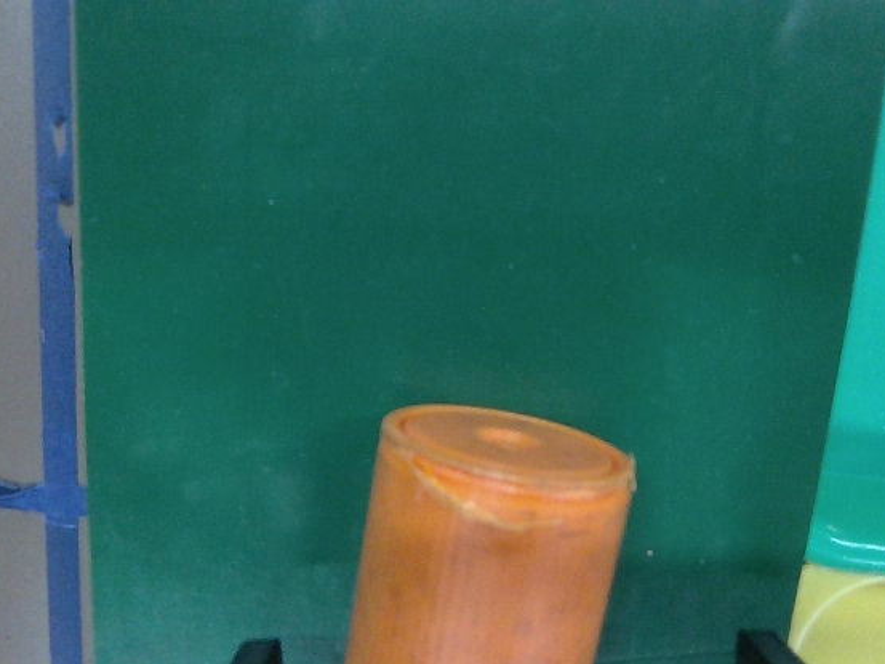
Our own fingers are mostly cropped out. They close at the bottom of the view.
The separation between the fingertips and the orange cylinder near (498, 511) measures 2.0 in.
